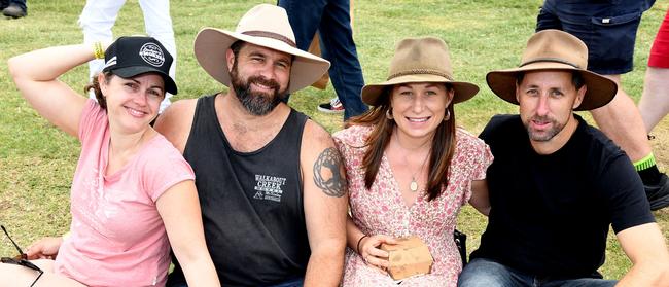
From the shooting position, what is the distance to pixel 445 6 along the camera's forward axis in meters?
10.2

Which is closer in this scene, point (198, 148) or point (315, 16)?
point (198, 148)

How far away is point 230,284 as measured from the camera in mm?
2969

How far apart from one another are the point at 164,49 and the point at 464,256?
4.92ft

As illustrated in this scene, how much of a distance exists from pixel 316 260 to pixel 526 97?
996 millimetres

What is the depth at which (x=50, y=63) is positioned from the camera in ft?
9.54

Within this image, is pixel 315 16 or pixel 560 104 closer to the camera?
pixel 560 104

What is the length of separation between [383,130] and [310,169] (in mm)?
361

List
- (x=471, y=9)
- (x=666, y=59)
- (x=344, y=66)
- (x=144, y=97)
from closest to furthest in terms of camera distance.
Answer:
(x=144, y=97)
(x=666, y=59)
(x=344, y=66)
(x=471, y=9)

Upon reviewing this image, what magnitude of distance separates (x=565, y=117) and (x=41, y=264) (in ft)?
6.66

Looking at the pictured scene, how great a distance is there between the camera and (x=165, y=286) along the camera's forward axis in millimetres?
2973

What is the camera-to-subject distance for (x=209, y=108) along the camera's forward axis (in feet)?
9.78

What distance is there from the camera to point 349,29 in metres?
5.32

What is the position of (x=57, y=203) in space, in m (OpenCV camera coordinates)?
(-1.53, 0.33, 4.34)

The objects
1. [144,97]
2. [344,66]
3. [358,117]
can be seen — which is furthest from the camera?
[344,66]

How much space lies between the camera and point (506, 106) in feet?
20.1

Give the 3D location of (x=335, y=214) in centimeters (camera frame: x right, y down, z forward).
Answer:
(0, 26, 292)

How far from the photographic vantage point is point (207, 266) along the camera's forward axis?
272 centimetres

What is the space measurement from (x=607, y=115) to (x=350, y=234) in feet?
5.70

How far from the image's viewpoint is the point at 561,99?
2893 mm

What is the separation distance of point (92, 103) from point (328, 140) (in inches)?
35.2

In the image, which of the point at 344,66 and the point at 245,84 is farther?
the point at 344,66

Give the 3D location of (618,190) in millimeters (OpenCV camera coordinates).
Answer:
(996, 166, 2756)
